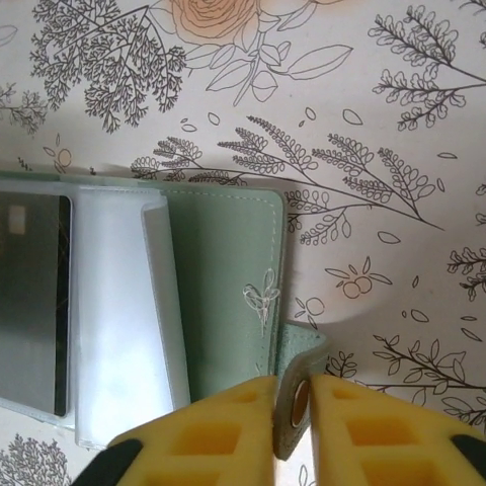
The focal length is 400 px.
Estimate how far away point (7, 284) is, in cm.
15.8
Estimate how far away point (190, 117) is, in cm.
13.7
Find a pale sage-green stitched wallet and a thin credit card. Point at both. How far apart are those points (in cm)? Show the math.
Pale sage-green stitched wallet: at (227, 228), depth ≈ 13.0 cm
Thin credit card: at (19, 228), depth ≈ 15.3 cm
Gap across the image ≈ 8.5 cm
Depth gap = 15.3 - 13.0 = 2.3 cm
Distance = √(gap across the image² + depth gap²) = √(8.5² + 2.3²) = 8.8 cm
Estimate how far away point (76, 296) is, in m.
0.144
